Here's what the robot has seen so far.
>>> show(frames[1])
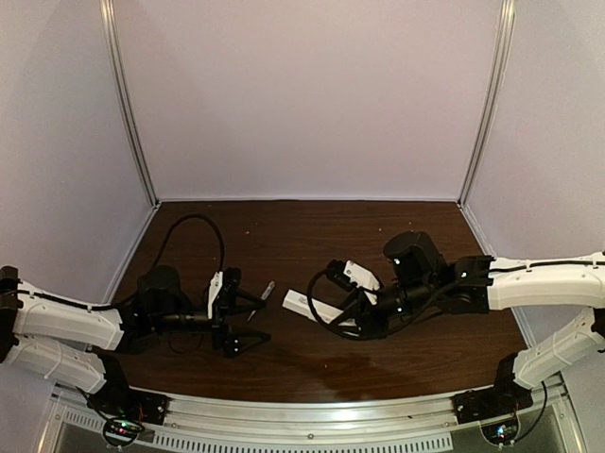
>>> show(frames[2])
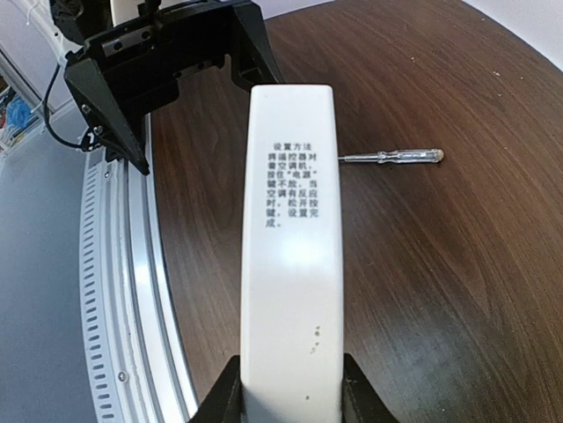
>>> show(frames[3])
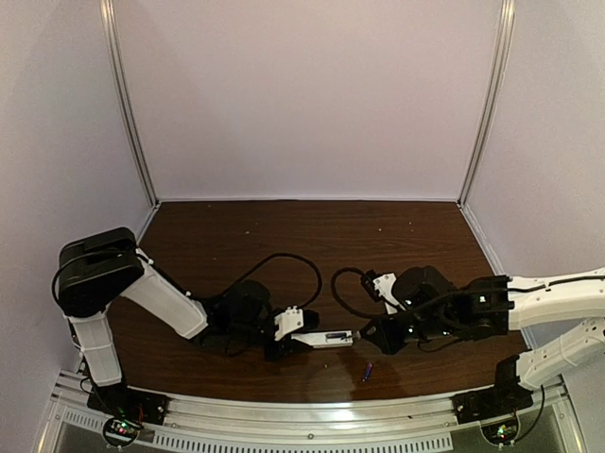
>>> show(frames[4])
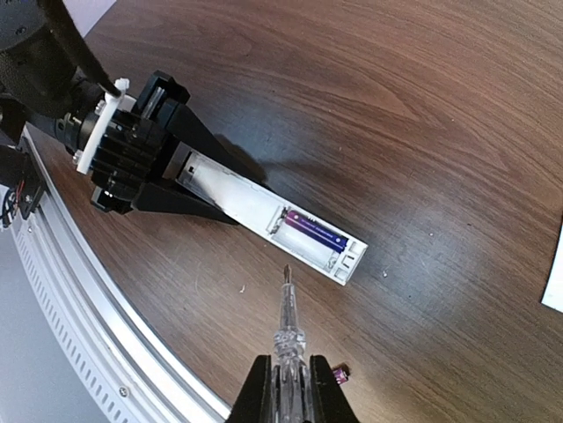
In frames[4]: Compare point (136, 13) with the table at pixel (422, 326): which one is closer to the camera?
table at pixel (422, 326)
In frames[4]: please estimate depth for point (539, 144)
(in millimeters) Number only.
177
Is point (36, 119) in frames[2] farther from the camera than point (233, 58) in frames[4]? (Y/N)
Y
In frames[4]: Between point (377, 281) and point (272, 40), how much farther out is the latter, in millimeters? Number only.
82
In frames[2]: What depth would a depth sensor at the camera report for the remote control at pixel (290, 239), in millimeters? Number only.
82
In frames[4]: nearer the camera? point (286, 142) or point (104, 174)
point (104, 174)
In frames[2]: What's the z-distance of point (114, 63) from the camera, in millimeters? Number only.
156
